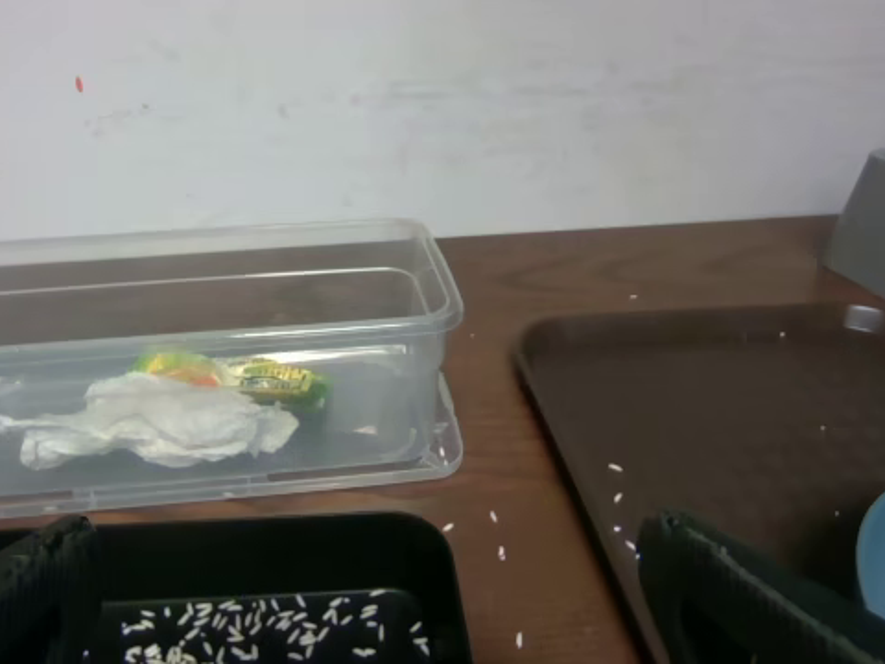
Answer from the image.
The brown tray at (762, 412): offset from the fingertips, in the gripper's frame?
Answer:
right: 24.3 cm, down: 13.2 cm and forward: 23.6 cm
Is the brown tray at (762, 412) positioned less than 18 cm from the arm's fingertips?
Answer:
no
